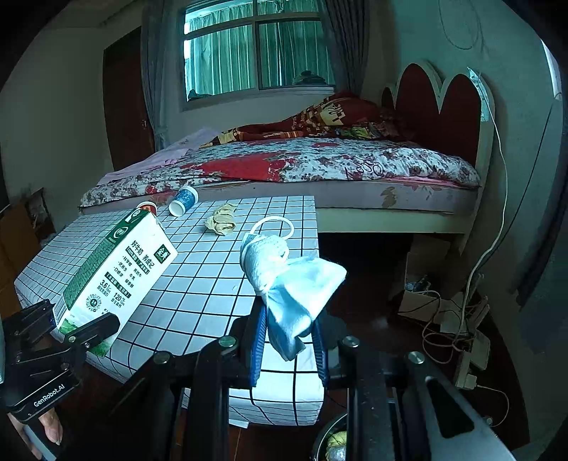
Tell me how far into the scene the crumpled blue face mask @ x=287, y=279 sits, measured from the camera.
4.0 inches.
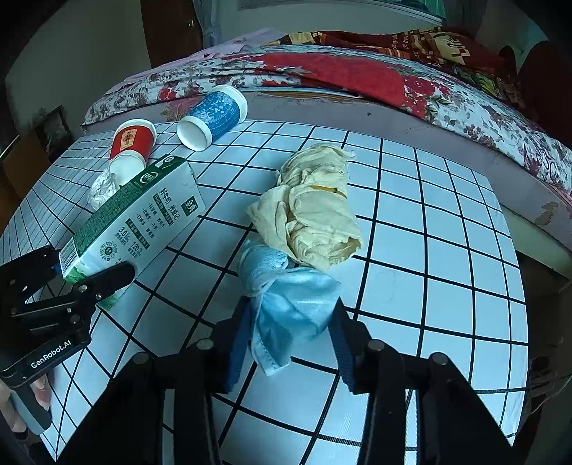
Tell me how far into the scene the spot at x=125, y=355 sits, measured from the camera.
4.2 inches.
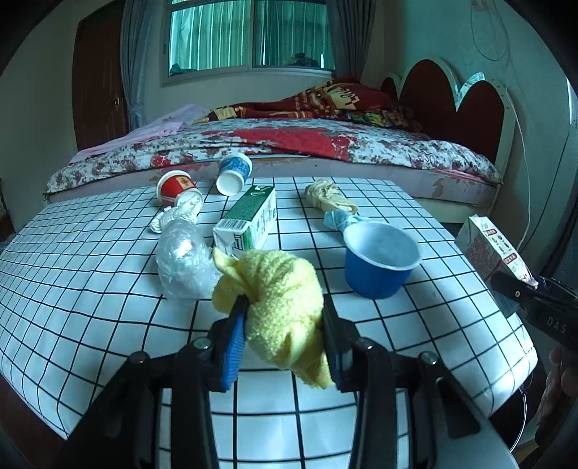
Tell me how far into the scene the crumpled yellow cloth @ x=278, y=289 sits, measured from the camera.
4.2 inches.
